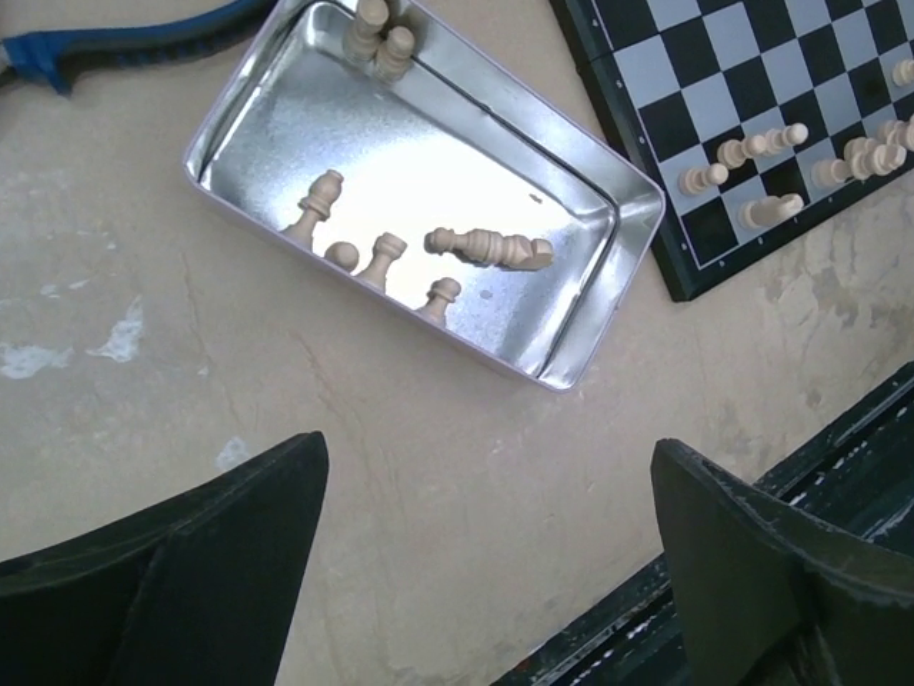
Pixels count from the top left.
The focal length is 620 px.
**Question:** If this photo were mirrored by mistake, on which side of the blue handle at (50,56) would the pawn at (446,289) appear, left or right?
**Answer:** left

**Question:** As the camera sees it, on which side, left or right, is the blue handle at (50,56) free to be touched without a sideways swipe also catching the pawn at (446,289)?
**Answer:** left

